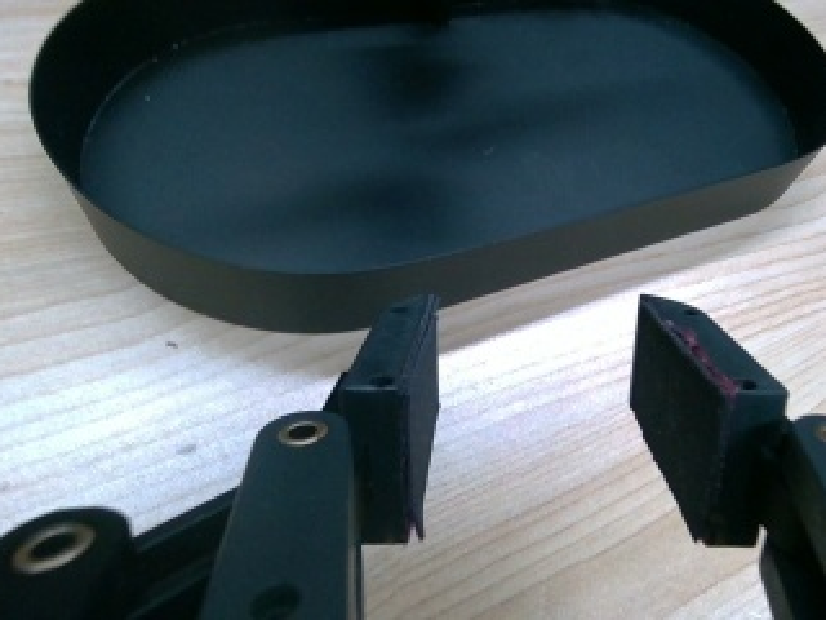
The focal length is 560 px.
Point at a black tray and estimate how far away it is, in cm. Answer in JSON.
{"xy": [329, 158], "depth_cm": 19.6}
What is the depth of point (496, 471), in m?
0.15
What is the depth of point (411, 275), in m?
0.15
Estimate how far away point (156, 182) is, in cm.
17.7
